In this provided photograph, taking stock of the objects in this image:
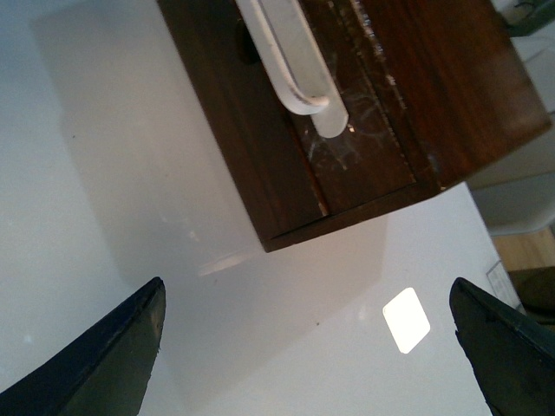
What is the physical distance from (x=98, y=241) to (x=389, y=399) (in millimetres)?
387

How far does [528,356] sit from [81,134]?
0.343 m

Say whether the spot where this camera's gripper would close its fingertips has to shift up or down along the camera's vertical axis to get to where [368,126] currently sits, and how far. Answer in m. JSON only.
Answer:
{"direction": "up", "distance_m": 0.078}

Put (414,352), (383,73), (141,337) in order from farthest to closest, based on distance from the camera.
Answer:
1. (414,352)
2. (383,73)
3. (141,337)

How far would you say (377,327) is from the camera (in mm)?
452

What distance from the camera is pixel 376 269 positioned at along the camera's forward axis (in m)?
0.481

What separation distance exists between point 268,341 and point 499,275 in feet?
1.770

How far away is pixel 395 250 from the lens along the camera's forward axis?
0.514 metres

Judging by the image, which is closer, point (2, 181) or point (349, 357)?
point (2, 181)

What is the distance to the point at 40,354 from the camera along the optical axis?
0.825ft

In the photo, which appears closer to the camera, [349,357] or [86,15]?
[86,15]

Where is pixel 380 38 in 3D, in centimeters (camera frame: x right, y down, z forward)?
(6.4, -10.8, 21.3)

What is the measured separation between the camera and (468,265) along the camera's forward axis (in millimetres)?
616

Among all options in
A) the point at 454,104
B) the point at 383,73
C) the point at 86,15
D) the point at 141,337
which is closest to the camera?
the point at 141,337

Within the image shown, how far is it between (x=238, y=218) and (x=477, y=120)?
23.7cm

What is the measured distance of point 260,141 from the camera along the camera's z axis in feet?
1.024

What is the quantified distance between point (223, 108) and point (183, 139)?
5.4 cm

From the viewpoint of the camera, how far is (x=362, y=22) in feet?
0.688

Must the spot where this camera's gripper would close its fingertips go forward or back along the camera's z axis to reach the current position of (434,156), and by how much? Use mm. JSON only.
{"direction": "forward", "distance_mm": 108}

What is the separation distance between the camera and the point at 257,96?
11.64 inches

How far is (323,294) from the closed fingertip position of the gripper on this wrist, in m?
0.326

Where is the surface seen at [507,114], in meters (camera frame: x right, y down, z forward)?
(0.201, -0.085, 0.299)

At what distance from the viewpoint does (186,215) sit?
341 mm

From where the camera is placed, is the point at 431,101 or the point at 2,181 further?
the point at 2,181

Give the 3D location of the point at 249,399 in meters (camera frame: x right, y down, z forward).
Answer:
(-0.027, 0.181, 0.331)

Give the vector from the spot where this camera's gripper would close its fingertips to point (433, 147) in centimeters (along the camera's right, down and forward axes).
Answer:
(8.7, -6.2, 11.0)

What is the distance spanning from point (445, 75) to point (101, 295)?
0.317m
